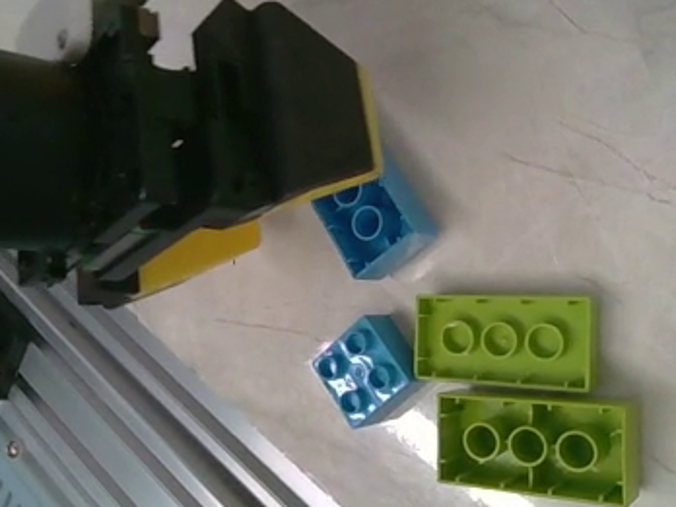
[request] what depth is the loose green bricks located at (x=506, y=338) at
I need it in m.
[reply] About 0.273 m.
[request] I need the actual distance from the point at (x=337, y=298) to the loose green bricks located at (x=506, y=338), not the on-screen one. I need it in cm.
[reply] roughly 7.8 cm
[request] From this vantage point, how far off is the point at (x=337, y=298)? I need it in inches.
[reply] 12.7 in.
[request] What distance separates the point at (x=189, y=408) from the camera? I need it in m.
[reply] Its depth is about 0.366 m.
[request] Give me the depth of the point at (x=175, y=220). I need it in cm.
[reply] It's 20.7 cm away.
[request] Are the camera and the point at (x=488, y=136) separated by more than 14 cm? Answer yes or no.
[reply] Yes.
